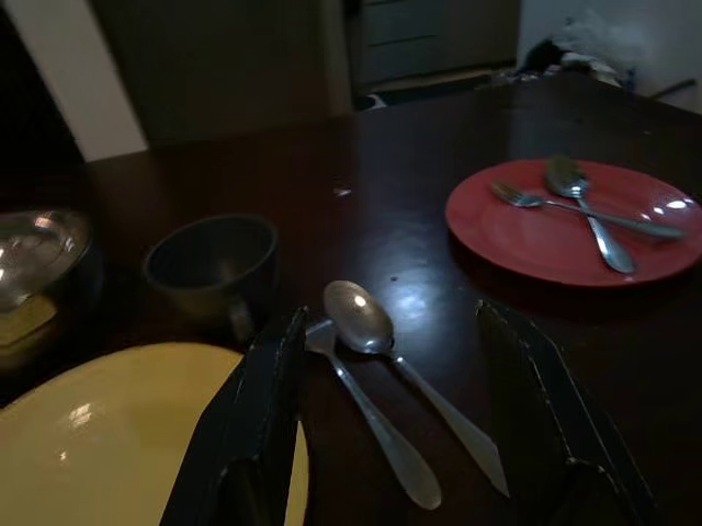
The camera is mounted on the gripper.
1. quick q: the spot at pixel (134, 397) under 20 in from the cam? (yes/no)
yes
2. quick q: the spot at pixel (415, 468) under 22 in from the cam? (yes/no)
yes
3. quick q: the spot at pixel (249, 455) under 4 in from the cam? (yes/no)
yes
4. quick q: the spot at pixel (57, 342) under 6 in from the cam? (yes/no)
no
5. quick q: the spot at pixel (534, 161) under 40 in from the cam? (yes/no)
yes
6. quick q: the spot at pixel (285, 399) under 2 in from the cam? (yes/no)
no
